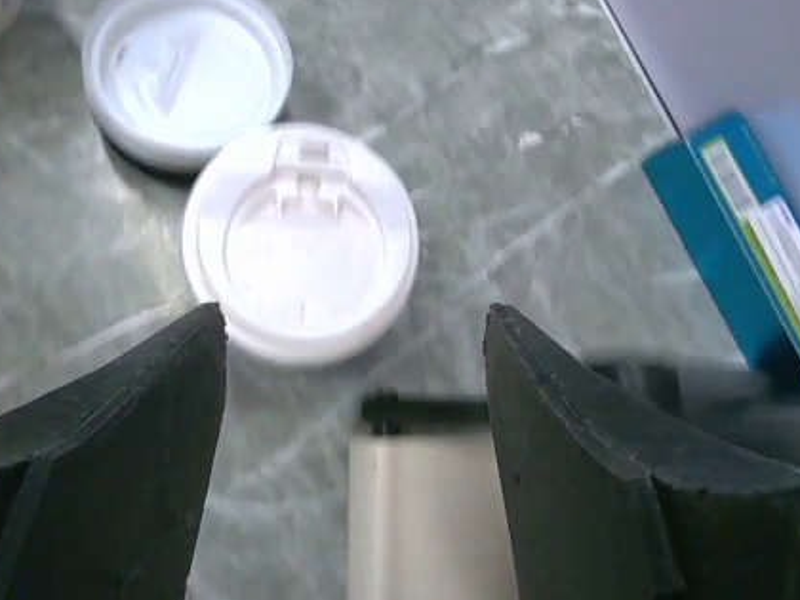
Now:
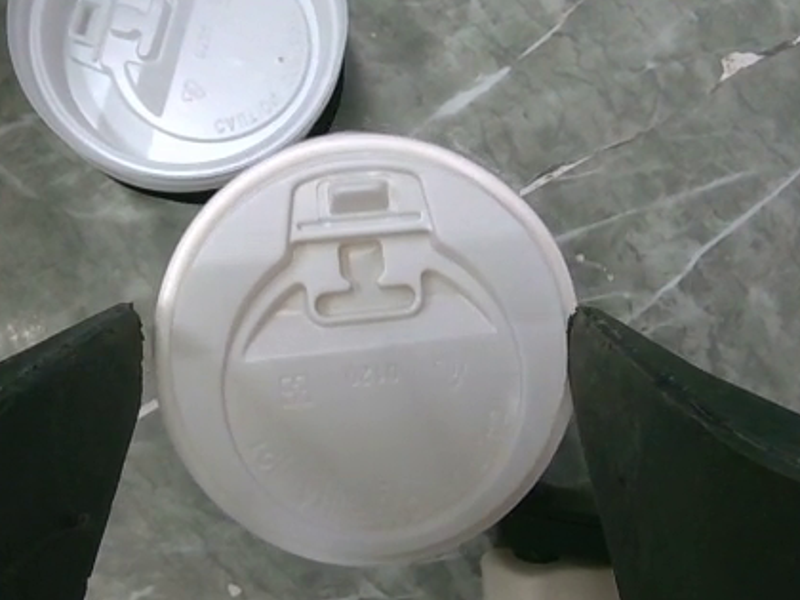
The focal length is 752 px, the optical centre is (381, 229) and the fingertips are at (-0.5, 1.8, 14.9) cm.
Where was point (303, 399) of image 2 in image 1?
[267, 252]
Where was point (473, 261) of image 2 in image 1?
[368, 196]
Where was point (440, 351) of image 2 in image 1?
[345, 240]
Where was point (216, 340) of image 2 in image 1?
[225, 212]
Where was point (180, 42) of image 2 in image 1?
[184, 75]
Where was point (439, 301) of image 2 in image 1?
[347, 214]
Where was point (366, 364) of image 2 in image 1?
[304, 239]
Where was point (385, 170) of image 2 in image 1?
[326, 139]
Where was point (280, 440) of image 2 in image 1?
[253, 272]
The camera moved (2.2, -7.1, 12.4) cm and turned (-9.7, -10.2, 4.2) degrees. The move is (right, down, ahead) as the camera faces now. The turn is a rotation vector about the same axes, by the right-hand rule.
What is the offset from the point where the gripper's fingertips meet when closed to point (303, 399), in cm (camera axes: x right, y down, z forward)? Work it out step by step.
In image 1: (267, 252)
Lens distortion: small
With the camera's turn undone = (267, 252) rotated by (9.7, 10.2, -4.2) degrees = (399, 128)
Disparity in y = 128 - 399 = -271 px
Pixels from centre = 128 - 229 = -101 px
Depth = (focal length * move down - pixels from centre * move ahead) / disparity = (752 * (-7.1) - (-101) * 12.4) / (-271) = (-5339.2 - (-1252.4)) / (-271) = -4086.8 / (-271) = 15.1 cm
Right of the camera = (x - centre x) * depth / focal length = (303 - 381) * 15.1 / 752 = -1.6 cm
Down from the camera = (y - centre y) * depth / focal length = (399 - 229) * 15.1 / 752 = 3.4 cm
Offset = (right, down, depth) - fingertips = (-1.6, 3.4, 15.1) - (-0.5, 1.8, 14.9) = (-1.1, 1.6, 0.2) cm
Would the fingertips close on that exact spot? maybe
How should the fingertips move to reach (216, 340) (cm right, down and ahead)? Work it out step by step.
In image 1: (225, 212)
Lens distortion: small
With the camera's turn undone = (225, 212) rotated by (9.7, 10.2, -4.2) degrees = (354, 91)
Disparity in y = 91 - 340 = -249 px
Pixels from centre = 91 - 229 = -138 px
Depth = (focal length * move down - pixels from centre * move ahead) / disparity = (752 * (-7.1) - (-138) * 12.4) / (-249) = (-5339.2 - (-1711.2)) / (-249) = -3628 / (-249) = 14.6 cm
Right of the camera = (x - centre x) * depth / focal length = (216 - 381) * 14.6 / 752 = -3.2 cm
Down from the camera = (y - centre y) * depth / focal length = (340 - 229) * 14.6 / 752 = 2.2 cm
Offset = (right, down, depth) - fingertips = (-3.2, 2.2, 14.6) - (-0.5, 1.8, 14.9) = (-2.7, 0.4, -0.3) cm
Would the fingertips close on that exact spot? maybe
